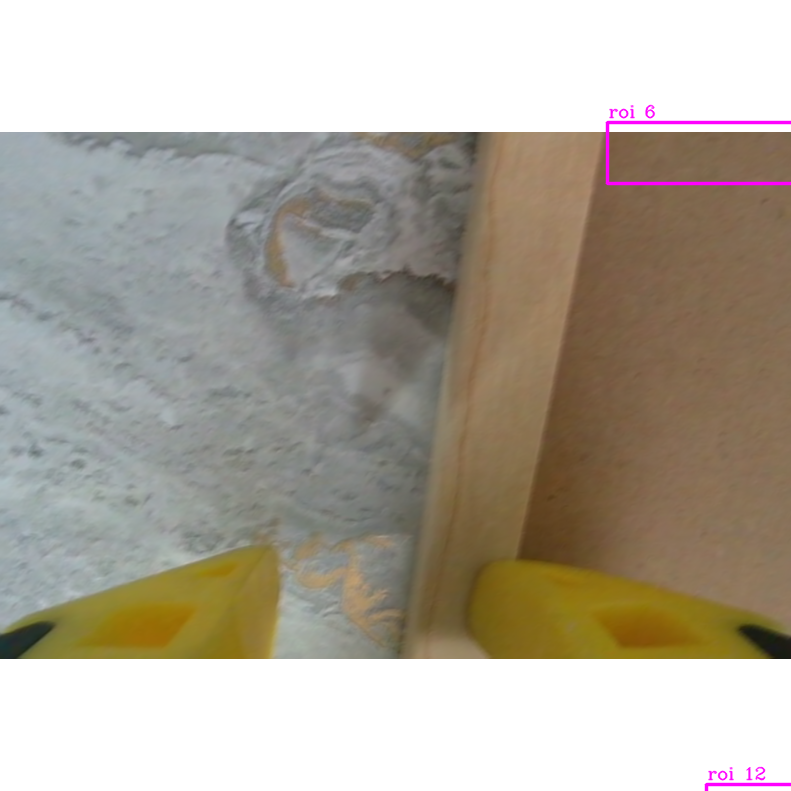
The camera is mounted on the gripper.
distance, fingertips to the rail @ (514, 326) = 2 in
